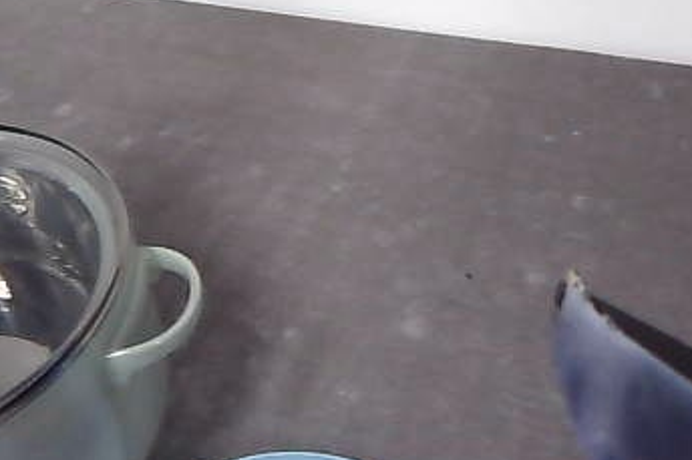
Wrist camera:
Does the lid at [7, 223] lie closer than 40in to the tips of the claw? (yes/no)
Yes.
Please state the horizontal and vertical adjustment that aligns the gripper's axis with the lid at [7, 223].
5.3in to the left / 6.7in down.
